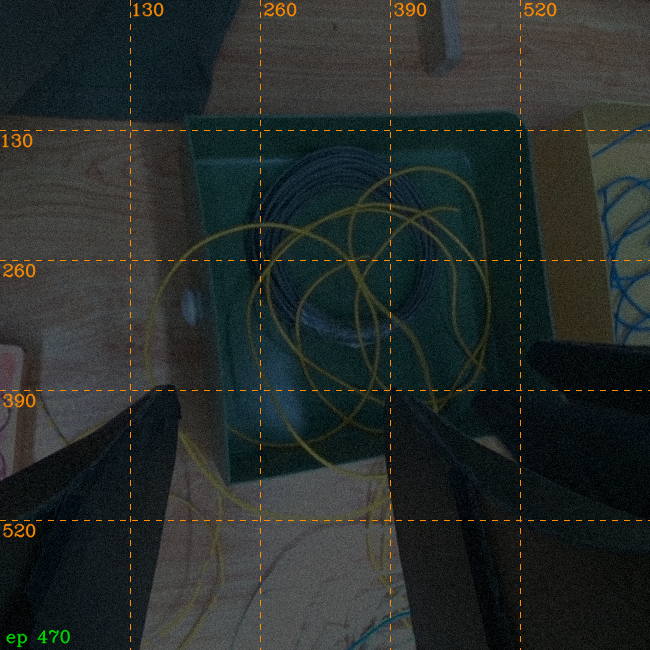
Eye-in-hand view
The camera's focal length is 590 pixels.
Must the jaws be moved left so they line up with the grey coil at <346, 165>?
No.

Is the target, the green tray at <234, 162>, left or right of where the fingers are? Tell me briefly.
Left.

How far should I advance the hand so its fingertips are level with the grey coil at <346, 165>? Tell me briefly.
It's 22.5 centimeters.

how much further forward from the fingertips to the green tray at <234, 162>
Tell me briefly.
22.3 centimeters forward.

